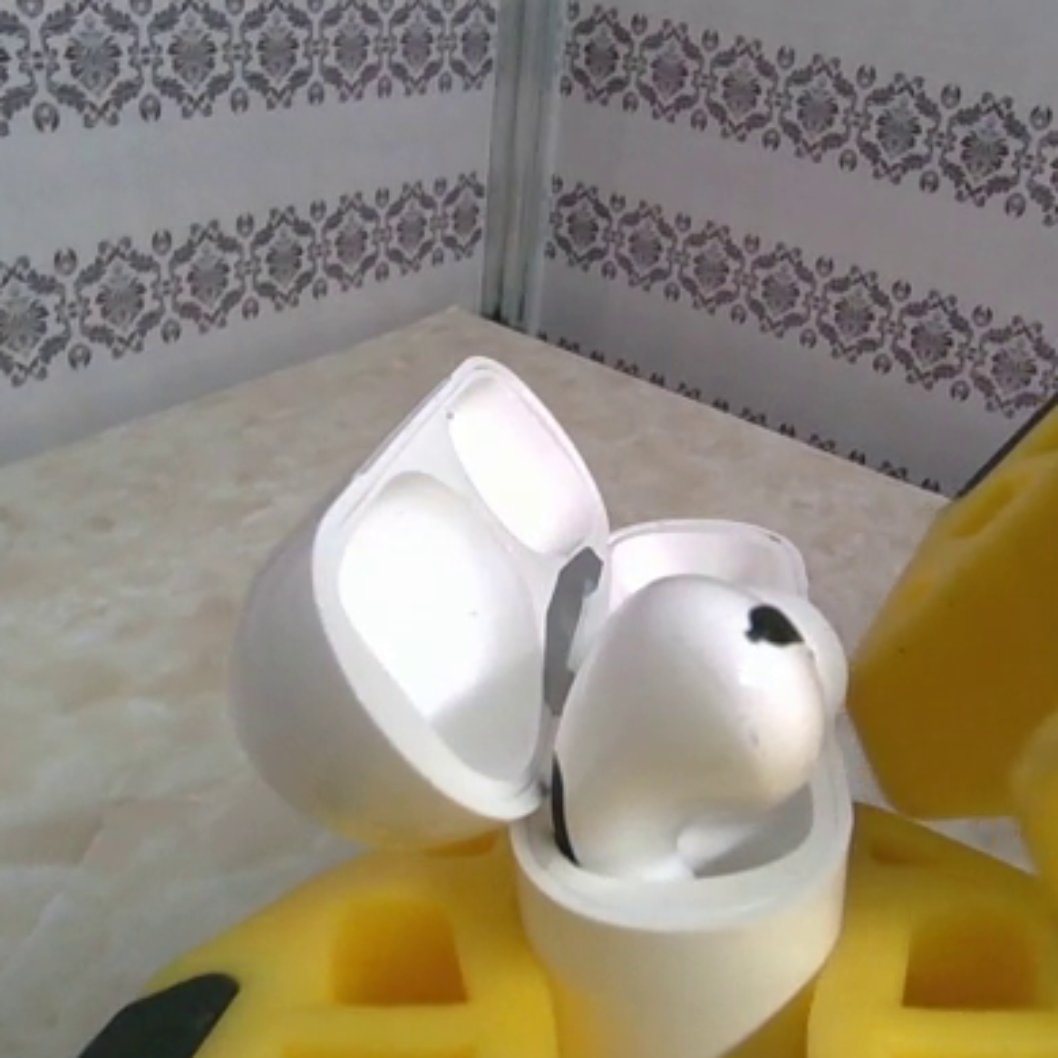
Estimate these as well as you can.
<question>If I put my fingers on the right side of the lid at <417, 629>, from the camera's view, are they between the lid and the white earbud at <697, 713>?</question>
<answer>Yes.</answer>
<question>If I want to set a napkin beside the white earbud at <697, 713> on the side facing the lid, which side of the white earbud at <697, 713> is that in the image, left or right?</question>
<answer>Left.</answer>
